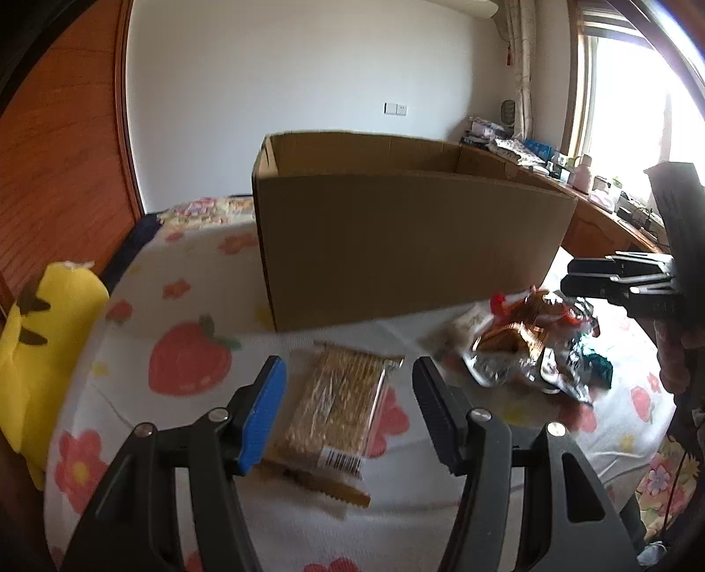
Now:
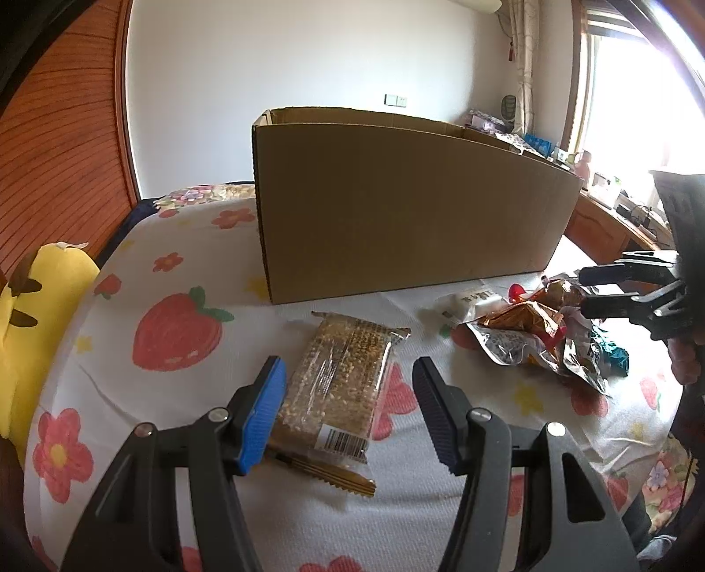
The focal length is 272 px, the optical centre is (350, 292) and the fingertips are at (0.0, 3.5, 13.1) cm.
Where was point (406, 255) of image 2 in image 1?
[399, 287]
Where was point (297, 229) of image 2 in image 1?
[295, 269]
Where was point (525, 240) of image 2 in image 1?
[518, 262]
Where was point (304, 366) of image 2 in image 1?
[307, 394]
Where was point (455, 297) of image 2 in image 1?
[448, 322]
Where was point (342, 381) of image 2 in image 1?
[340, 408]
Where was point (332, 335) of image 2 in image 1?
[331, 366]
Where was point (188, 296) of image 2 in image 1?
[198, 324]
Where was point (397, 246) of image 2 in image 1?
[390, 280]
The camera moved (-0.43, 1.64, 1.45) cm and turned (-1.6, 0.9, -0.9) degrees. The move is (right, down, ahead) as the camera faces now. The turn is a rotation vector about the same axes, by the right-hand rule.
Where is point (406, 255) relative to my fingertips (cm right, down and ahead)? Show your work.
In image 1: (399, 287)
Lens distortion: small
With the camera's turn undone = (399, 287) rotated by (1.6, -0.9, 0.9) degrees = (395, 280)
Parallax in y = 280 − 255 = 25 px
Pixels from centre = 280 − 292 = -12 px
Depth = (focal length × move down − pixels from centre × move ahead) / parallax = (272 × 1.64 − (-12) × 1.45) / 25 = (446.08 − (-17.4)) / 25 = 463.48 / 25 = 18.5 cm
Right of the camera = (x − centre x) × depth / focal length = (406 − 350) × 18.5 / 272 = 3.8 cm
Down from the camera = (y − centre y) × depth / focal length = (255 − 292) × 18.5 / 272 = -2.5 cm
From the fingertips = (right, down, depth) − fingertips = (3.8, -2.5, 18.5) − (0.0, 3.5, 13.1) = (3.8, -6.0, 5.4) cm
Between the fingers? no
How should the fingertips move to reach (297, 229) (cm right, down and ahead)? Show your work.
In image 1: (295, 269)
Lens distortion: too large to triangulate
Depth ≈ 15.2 cm
Right of the camera ≈ -3.1 cm
Down from the camera ≈ -3.6 cm
From the fingertips = (right, down, depth) − fingertips = (-3.1, -3.6, 15.2) − (0.0, 3.5, 13.1) = (-3.1, -7.1, 2.1) cm
Between the fingers? no
